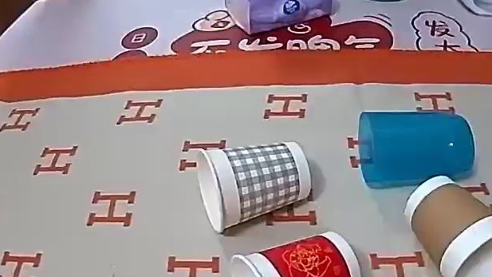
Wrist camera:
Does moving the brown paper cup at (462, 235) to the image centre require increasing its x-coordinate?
no
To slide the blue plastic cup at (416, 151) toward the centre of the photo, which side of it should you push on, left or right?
right
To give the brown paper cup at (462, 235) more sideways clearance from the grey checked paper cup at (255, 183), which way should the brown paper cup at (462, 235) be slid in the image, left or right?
right
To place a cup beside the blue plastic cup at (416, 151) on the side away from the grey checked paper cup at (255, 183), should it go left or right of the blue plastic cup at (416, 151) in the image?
right
